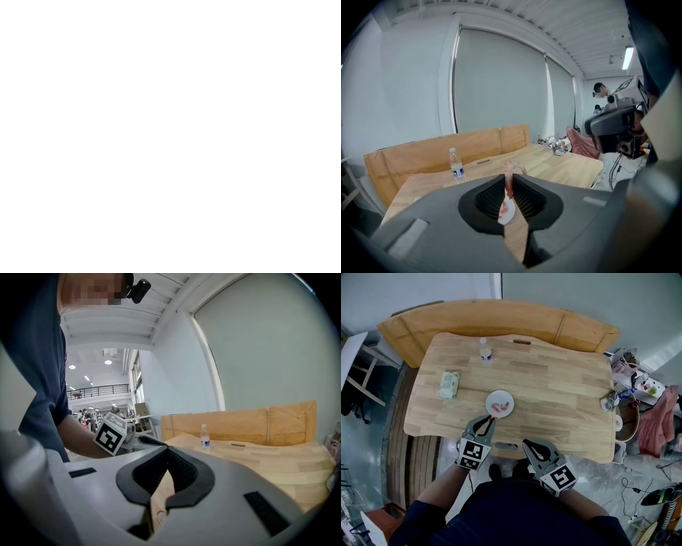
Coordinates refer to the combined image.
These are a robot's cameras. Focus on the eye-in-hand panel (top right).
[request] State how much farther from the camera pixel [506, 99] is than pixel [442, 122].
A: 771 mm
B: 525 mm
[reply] B
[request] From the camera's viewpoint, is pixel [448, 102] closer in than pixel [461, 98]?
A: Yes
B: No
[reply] A
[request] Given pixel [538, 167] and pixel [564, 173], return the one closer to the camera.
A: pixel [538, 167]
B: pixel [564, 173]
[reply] B
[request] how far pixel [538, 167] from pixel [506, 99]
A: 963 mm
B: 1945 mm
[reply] A
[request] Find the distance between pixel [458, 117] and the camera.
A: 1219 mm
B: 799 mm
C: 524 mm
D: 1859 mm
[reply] B
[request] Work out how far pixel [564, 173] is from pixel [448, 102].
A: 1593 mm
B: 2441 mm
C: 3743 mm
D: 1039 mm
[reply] D
